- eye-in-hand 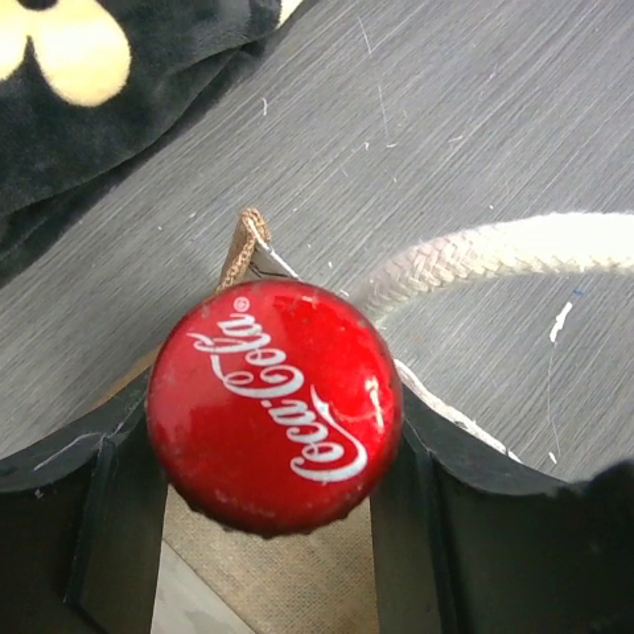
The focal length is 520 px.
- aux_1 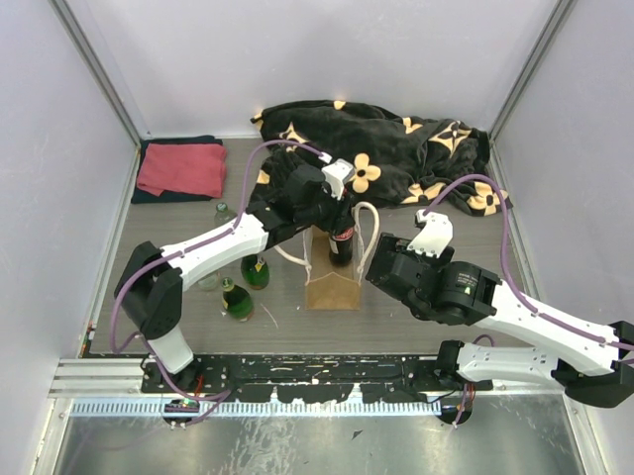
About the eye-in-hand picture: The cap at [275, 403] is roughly 4.8 centimetres across.
